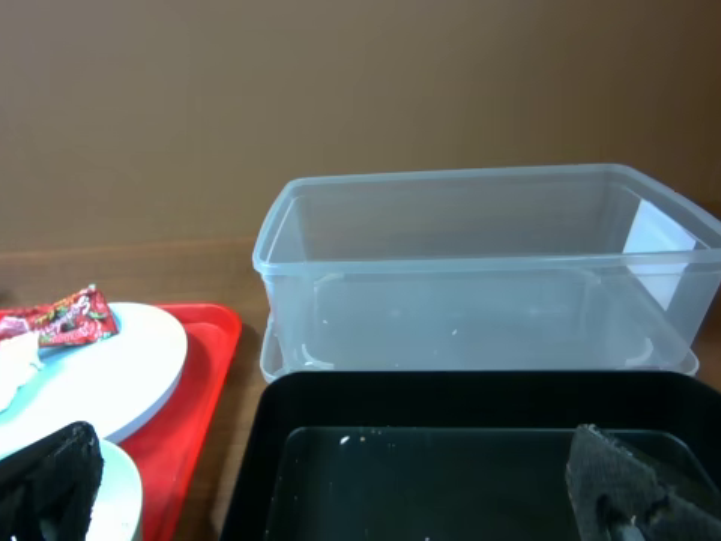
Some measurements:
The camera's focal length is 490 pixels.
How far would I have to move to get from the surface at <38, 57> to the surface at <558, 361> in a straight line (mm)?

598 mm

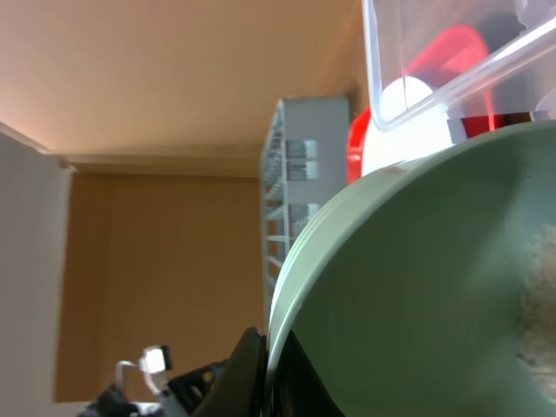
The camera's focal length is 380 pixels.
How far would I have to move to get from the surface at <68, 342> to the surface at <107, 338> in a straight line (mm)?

100 mm

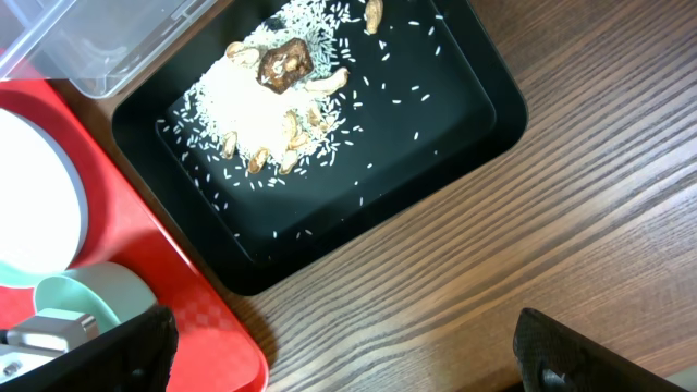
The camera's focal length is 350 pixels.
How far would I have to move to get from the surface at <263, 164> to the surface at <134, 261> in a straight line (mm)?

175 mm

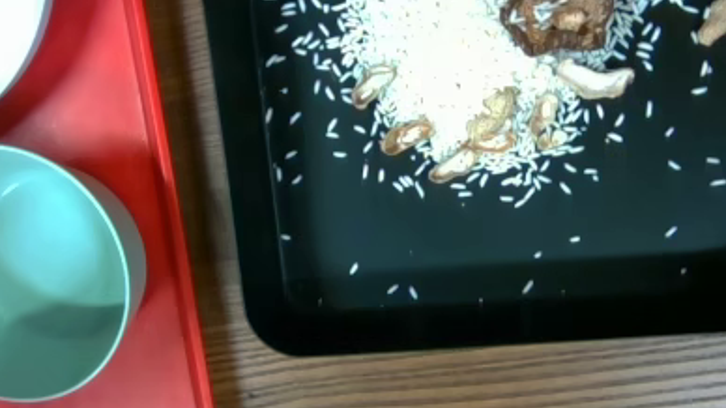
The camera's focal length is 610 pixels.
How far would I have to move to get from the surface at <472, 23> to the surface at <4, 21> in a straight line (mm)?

223 mm

